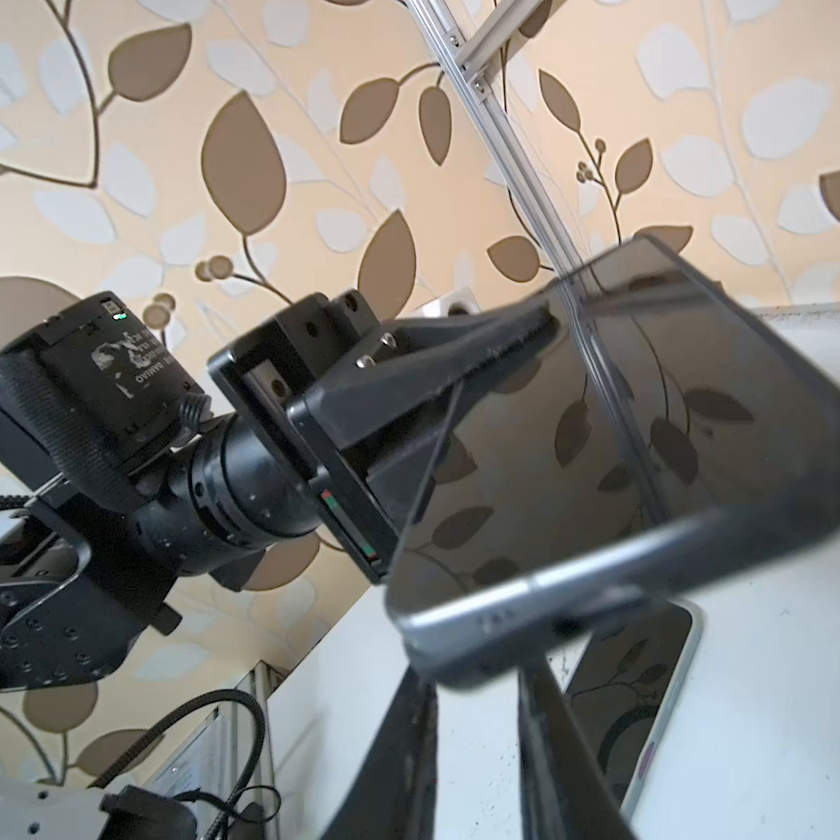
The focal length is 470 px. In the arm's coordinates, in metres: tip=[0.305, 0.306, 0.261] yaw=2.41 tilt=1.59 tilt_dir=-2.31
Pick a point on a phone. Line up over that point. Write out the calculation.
Phone: at (663, 456)
Going straight down, the gripper lands at: (472, 678)
Gap right in the picture ≈ 0.051 m
Gap up in the picture ≈ -0.005 m (measured parallel to the ground, though from here the point appears above the landing spot)
Picture right, in the arm's axes = (cos(yaw), sin(yaw)) = (cos(2.41), sin(2.41)) = (-0.744, 0.668)
Picture up, in the arm's axes = (-sin(yaw), cos(yaw)) = (-0.668, -0.744)
Move = gap right × picture right + gap up × picture up = 0.051 × (-0.744, 0.668) + (-0.005) × (-0.668, -0.744) = (-0.035, 0.038) m
New position = tip + move = (0.305, 0.306) + (-0.035, 0.038) = (0.270, 0.344) m
Length of the move = √((-0.035)² + 0.038²) = 0.052 m
Already lined up (within 0.02 m)? 0.052 ≥ 0.02, so no
